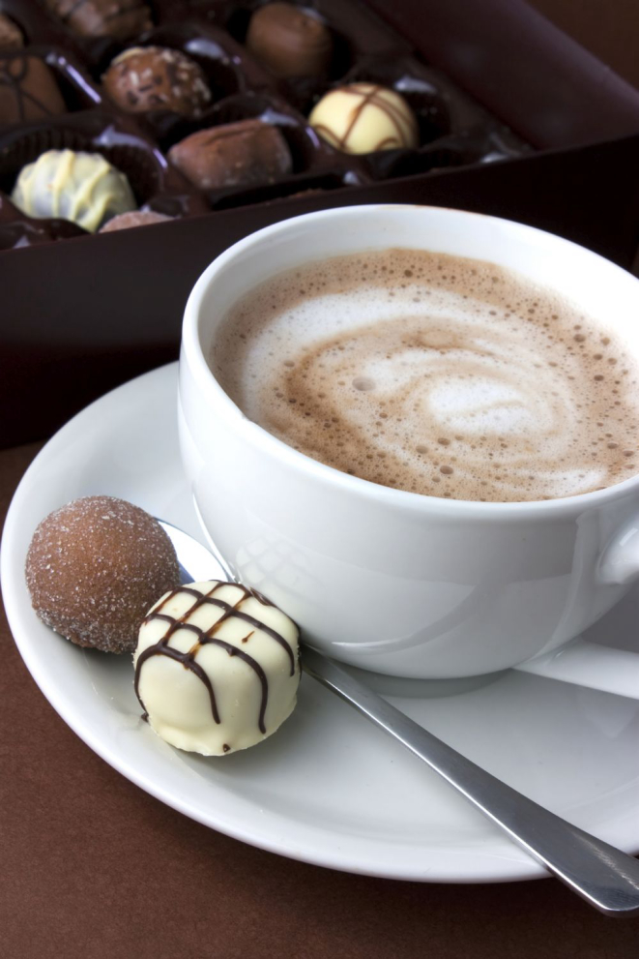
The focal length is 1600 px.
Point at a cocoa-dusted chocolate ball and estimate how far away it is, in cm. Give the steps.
Position in the image: (99, 572)
Endpoints: (75, 642), (122, 500)
Span in the image = √((122 - 75)² + (642 - 500)²) = 150 px
True span ≈ 2.7 cm
Distance = focal length × true span / span in the image = 1600 × 2.7 / 150 = 28.8 cm
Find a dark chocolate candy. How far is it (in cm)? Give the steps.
Position in the image: (233, 155)
Endpoints: (170, 160), (289, 150)
Span in the image = √((289 - 170)² + (160 - 150)²) = 119 px
True span ≈ 3.1 cm
Distance = focal length × true span / span in the image = 1600 × 3.1 / 119 = 41.7 cm
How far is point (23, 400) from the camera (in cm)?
35.1
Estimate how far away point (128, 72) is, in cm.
44.4
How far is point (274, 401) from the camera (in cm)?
30.3
